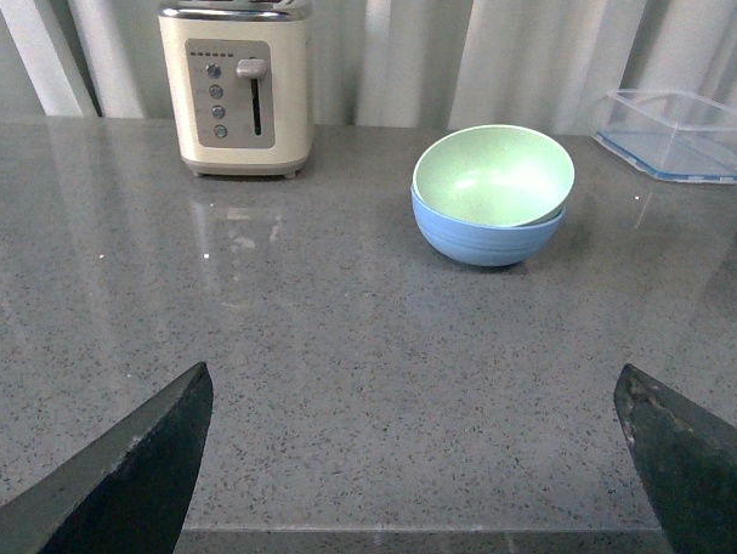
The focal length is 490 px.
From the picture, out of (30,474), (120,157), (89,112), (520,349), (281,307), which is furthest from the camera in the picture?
(89,112)

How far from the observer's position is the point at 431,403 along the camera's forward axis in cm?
29.2

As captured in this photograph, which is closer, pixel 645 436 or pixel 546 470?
pixel 645 436

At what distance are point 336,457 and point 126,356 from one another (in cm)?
15.9

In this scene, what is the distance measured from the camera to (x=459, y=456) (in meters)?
0.261

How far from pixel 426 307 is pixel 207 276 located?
0.598 ft

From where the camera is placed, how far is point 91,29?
0.693 meters

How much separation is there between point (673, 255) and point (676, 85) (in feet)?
1.501

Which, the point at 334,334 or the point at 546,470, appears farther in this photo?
the point at 334,334

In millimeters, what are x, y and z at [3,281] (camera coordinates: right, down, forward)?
(-292, 3, 381)

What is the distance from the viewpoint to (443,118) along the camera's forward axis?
2.641ft

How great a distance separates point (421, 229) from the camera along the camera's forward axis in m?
0.433

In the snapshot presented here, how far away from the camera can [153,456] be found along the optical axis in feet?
0.247

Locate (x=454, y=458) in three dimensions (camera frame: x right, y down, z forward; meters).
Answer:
(0.046, 0.097, 0.259)

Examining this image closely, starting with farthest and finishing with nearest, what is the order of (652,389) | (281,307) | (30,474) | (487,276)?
1. (487,276)
2. (281,307)
3. (30,474)
4. (652,389)

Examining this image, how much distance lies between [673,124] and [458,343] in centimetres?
48.8

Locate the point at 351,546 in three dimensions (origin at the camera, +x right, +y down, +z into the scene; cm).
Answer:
(-0.8, 12.2, 21.8)

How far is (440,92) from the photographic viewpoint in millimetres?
784

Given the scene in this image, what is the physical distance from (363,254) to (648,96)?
0.628 metres

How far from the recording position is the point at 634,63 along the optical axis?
0.775 metres

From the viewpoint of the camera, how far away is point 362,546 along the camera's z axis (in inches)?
8.61

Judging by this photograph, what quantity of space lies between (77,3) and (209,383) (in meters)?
0.801

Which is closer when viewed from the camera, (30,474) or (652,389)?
(652,389)
